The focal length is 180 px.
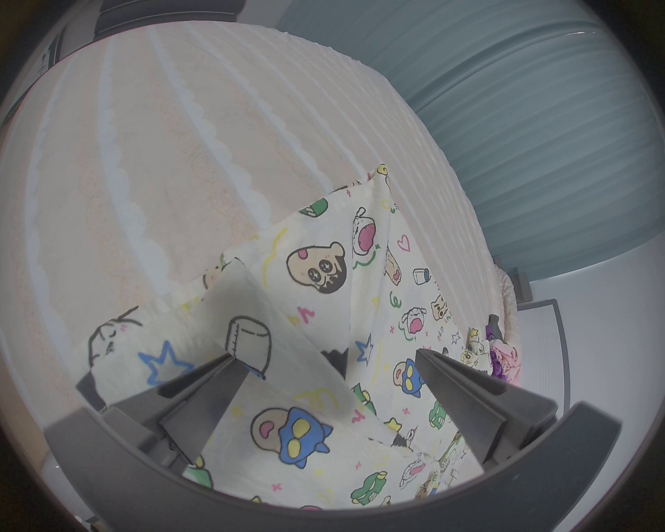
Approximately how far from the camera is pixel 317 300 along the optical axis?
12.1 cm

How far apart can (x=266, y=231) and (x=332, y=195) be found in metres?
0.08

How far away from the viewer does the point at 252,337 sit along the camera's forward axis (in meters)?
0.09

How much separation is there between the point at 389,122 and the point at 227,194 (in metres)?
0.48

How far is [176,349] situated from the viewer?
64mm

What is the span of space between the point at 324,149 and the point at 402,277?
0.18 meters

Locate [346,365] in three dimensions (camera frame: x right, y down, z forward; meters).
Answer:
(0.010, 0.070, 0.116)

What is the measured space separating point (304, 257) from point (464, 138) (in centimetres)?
147.4

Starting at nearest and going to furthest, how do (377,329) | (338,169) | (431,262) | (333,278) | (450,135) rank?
(333,278) < (377,329) < (338,169) < (431,262) < (450,135)

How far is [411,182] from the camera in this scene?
0.32 meters

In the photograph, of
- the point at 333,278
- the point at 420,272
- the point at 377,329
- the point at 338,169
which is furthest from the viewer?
the point at 420,272

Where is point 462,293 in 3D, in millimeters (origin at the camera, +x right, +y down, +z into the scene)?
(295, 64, 349)

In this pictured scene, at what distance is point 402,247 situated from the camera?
0.22 m

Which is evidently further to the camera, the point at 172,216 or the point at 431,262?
the point at 431,262

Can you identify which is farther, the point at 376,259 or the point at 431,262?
the point at 431,262

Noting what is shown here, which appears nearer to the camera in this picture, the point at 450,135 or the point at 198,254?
the point at 198,254

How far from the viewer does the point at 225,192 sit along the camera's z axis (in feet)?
0.36

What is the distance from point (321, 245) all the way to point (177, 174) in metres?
0.12

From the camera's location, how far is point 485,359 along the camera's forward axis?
320 millimetres

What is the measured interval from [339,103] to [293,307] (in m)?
0.35

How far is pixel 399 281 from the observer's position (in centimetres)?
20.1

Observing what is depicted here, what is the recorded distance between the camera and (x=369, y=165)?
0.774ft

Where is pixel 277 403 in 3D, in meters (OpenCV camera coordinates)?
(-0.030, 0.078, 0.084)
